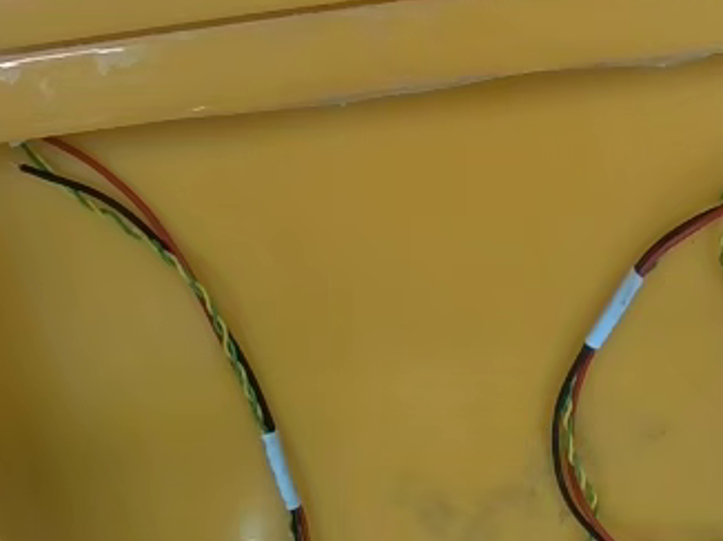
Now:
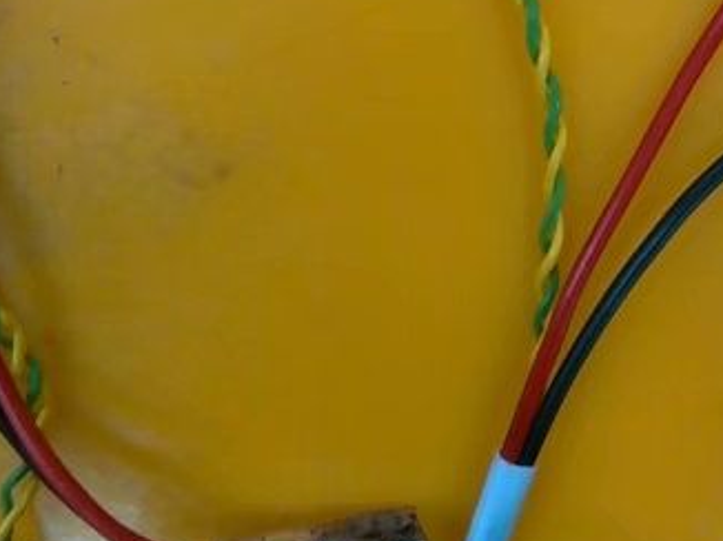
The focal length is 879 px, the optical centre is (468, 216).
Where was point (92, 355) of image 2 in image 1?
[615, 498]
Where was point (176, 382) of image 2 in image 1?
[645, 505]
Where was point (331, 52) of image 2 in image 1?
[704, 395]
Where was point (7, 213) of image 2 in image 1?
[588, 454]
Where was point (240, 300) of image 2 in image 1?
[670, 475]
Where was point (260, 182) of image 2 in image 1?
[678, 437]
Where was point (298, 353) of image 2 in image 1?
[690, 492]
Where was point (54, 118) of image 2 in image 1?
[607, 423]
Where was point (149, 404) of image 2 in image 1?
[635, 513]
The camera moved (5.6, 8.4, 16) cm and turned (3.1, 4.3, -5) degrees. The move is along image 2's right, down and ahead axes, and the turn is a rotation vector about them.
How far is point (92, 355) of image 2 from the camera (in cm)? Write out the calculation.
Match in image 1: (615, 498)
Lens distortion: small
Without the rotation = (615, 498) rotated by (-3.1, -4.3, 5) degrees = (523, 558)
Parallax in x = 523 - 92 = 431 px
Pixels from centre = 523 - 468 = 55 px
Depth = (focal length · move right - pixels from centre · move ahead) / parallax = (879 · 5.6 - 55 · 16) / 431 = (4922.4 - 880) / 431 = 4042.4 / 431 = 9.4 cm
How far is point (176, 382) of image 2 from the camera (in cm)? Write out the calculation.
Match in image 1: (645, 505)
Lens distortion: small
Without the rotation = (645, 505) rotated by (-3.1, -4.3, 5) degrees = (552, 567)
Parallax in x = 552 - 176 = 376 px
Pixels from centre = 552 - 468 = 84 px
Depth = (focal length · move right - pixels from centre · move ahead) / parallax = (879 · 5.6 - 84 · 16) / 376 = (4922.4 - 1344) / 376 = 3578.4 / 376 = 9.5 cm
